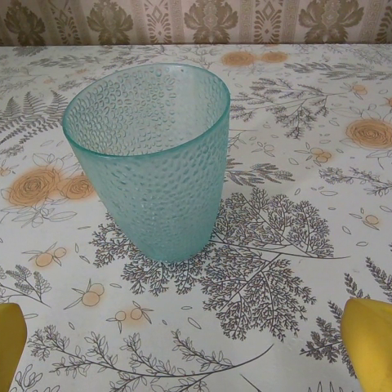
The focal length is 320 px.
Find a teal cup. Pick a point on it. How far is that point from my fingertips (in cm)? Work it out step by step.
Where the fingertips would meet: pixel (183, 317), depth ≈ 9.3 cm
Teal cup: pixel (154, 163), depth ≈ 12.1 cm
Ahead = object depth - fingertip depth = 12.1 - 9.3 = 2.8 cm
Right of the fingertips ≈ -1.1 cm
Down from the fingertips ≈ -4.8 cm
Distance = √(ahead² + right² + down²) = √(2.8² + (-1.1)² + (-4.8)²) = 5.7 cm
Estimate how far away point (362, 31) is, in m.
0.367
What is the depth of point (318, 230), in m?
0.204
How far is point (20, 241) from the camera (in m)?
0.225
